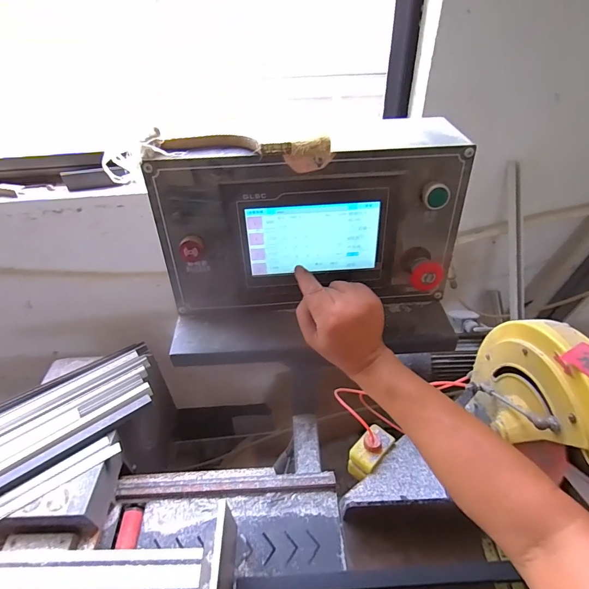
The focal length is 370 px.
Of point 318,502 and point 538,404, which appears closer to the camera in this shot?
point 538,404

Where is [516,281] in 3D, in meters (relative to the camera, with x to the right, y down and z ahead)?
(0.541, -0.031, 0.903)

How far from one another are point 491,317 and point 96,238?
1.119 m

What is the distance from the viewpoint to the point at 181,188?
0.406 meters

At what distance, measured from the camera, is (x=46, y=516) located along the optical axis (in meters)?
0.669

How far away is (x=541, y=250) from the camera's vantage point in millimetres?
1027

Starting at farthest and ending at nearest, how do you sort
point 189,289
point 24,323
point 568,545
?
point 24,323 > point 189,289 > point 568,545

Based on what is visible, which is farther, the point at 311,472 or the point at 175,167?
the point at 311,472

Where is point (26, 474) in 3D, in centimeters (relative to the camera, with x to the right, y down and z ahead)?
(-52.0, 35.0, 71.9)

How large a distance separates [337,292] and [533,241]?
0.884 meters

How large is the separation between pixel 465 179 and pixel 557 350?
0.256 metres

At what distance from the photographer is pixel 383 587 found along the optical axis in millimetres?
663

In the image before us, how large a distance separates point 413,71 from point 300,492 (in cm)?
91.7

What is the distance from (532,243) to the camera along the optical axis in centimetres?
102.8

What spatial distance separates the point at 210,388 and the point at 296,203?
1.094 m

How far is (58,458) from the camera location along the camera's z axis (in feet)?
2.420

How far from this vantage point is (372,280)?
18.83 inches

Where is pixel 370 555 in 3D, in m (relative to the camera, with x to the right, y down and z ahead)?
(0.144, 0.495, 0.701)

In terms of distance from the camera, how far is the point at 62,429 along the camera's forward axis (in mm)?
787

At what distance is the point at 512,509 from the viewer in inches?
12.59

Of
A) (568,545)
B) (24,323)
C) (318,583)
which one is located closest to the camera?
(568,545)

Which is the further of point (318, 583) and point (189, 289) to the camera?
point (318, 583)

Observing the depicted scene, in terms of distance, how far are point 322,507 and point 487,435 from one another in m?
0.528
